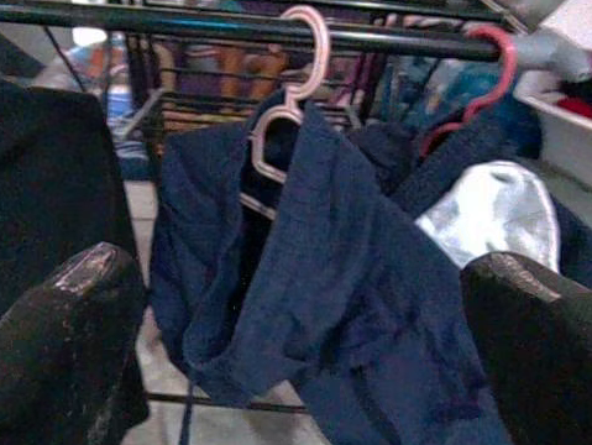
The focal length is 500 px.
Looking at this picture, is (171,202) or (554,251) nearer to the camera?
(554,251)

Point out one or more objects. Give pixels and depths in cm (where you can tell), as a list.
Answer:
- black metal drying rack rail [187, 22]
- black printed T-shirt [25, 192]: 41.1 cm
- dark navy garment [361, 279]: 33.2 cm
- white cloth [491, 210]: 34.6 cm

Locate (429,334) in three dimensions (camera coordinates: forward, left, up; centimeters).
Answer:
(32.4, -8.5, -7.2)

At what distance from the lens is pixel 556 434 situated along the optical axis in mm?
76

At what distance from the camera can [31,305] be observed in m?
0.072

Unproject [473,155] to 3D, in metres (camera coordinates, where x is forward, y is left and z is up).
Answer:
(0.366, -0.125, 0.047)

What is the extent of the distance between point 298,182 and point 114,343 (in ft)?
0.813

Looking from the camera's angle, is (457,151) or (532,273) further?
(457,151)

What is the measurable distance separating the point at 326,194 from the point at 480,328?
232mm

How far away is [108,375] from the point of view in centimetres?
8.3

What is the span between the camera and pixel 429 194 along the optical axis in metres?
0.368

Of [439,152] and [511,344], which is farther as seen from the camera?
[439,152]

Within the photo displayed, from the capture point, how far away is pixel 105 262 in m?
0.086

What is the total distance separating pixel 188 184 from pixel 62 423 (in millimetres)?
395

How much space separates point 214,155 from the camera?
42.0cm

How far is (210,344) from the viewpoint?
1.313 feet

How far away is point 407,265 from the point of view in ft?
1.071

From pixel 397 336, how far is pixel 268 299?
8.9 cm
